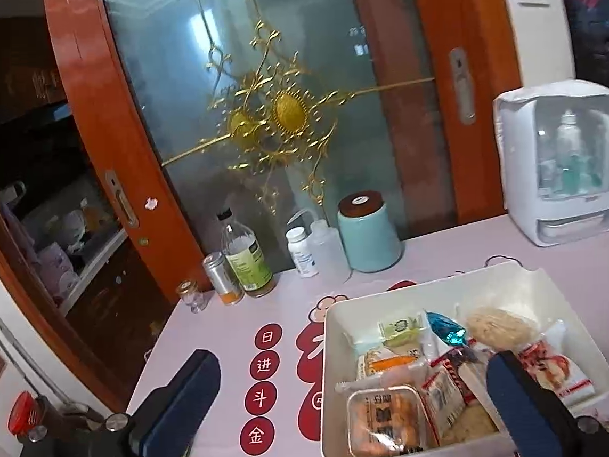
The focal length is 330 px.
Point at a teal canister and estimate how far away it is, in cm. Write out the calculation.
Location: (368, 234)
Edge pixels: (354, 193), (381, 270)
Size in the image = sqrt((381 - 354)^2 + (270 - 193)^2) = 82 px
Actual size: about 15.9 cm
Distance = focal length * actual size / size in the image = 330 * 15.9 / 82 = 64.0 cm
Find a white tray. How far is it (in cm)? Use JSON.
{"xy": [464, 453], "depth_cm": 26.3}
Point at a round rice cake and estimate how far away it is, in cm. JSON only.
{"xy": [501, 325], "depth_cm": 39.9}
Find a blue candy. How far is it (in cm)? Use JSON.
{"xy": [445, 330], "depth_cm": 41.7}
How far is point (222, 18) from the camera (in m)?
0.46
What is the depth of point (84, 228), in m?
1.26
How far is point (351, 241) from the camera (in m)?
0.62
